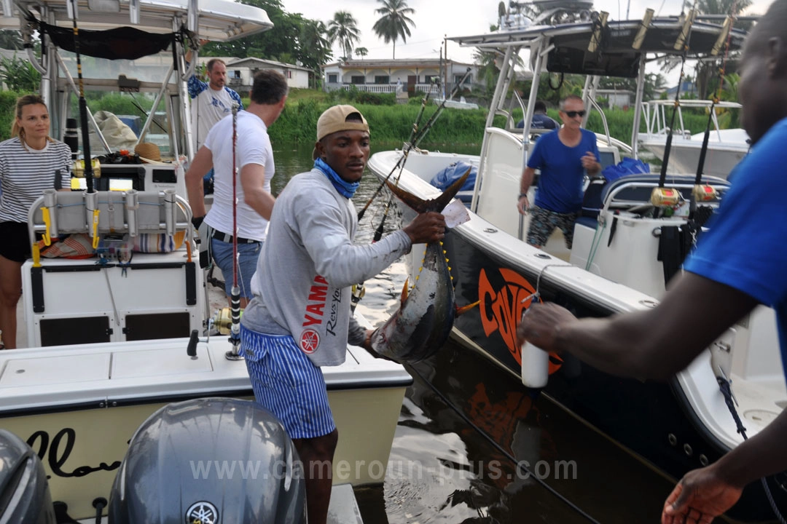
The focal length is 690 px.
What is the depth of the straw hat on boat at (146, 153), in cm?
623.4
